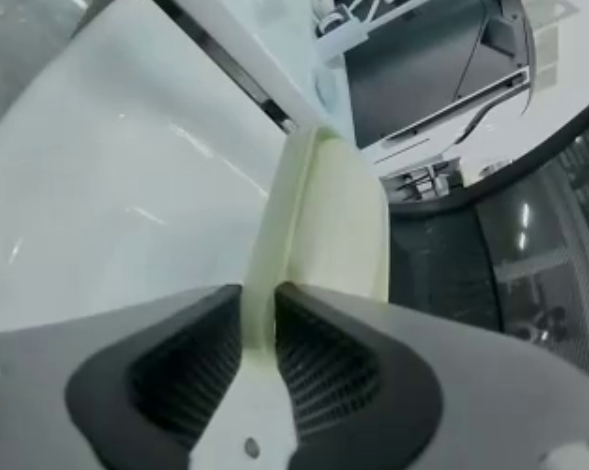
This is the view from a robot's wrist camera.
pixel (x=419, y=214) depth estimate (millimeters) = 616
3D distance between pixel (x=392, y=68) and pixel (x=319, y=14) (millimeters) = 290
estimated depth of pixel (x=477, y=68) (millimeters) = 703
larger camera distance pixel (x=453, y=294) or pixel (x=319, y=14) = pixel (x=319, y=14)
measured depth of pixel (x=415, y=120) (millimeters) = 918
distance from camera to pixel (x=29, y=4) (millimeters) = 502
